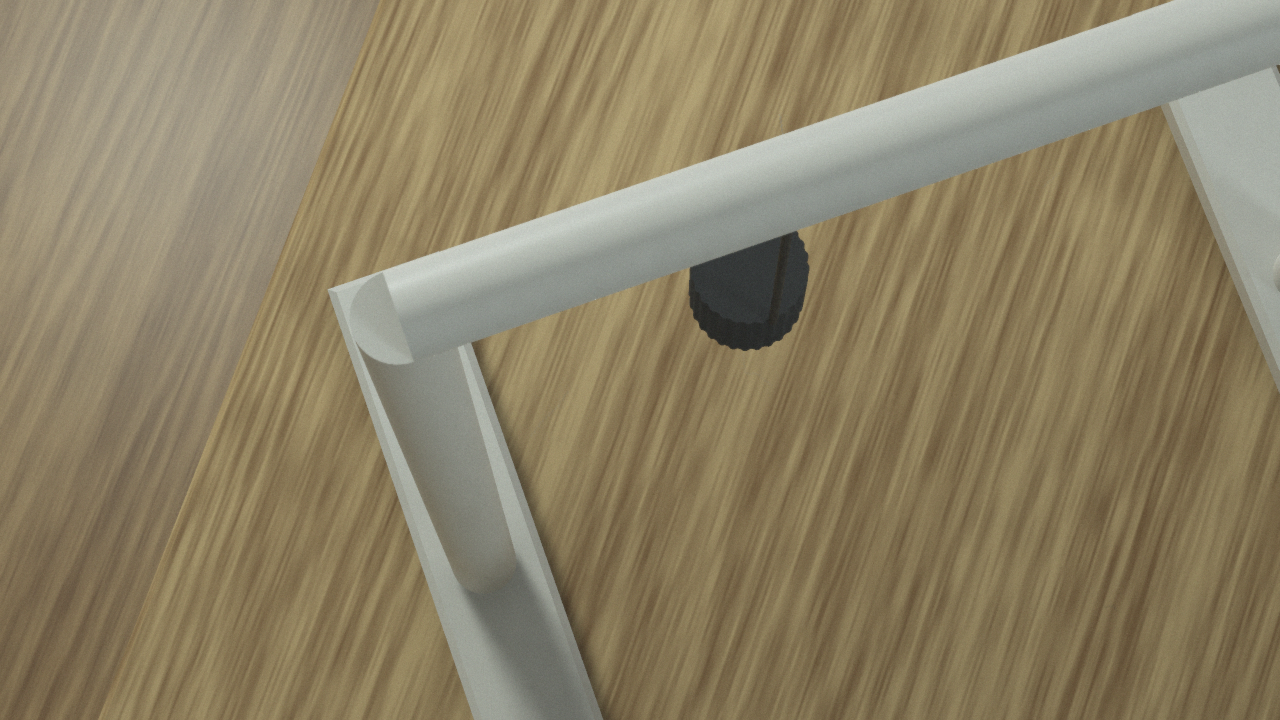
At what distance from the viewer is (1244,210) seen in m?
0.75

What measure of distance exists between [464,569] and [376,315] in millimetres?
217

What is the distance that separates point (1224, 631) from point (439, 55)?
0.25 metres

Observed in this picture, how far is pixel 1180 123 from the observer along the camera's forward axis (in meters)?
0.76

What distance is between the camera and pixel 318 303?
2.496 ft

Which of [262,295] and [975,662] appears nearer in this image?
[975,662]

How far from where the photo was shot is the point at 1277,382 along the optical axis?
751 mm

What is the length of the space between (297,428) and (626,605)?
0.314 ft

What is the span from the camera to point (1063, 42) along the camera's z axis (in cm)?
49.3

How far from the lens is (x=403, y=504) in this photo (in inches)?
29.05

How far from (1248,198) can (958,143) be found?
0.29 m

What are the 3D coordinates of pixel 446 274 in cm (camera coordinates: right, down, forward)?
(-3.2, -1.4, 48.1)

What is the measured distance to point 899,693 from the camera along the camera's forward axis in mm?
737

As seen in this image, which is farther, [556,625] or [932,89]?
[556,625]

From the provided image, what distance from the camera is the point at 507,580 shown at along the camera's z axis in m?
0.73

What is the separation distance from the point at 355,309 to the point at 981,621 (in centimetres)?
29.6

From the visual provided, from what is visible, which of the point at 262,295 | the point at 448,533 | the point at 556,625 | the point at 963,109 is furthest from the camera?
the point at 262,295

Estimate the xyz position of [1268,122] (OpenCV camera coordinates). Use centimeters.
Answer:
(16.2, -6.1, 75.8)

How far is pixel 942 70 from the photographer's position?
30.48 inches

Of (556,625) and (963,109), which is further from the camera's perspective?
(556,625)

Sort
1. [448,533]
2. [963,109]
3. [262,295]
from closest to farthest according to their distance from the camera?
[963,109]
[448,533]
[262,295]

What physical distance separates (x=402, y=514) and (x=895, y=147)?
291mm

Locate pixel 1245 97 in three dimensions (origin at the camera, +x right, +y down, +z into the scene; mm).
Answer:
(156, -68, 760)
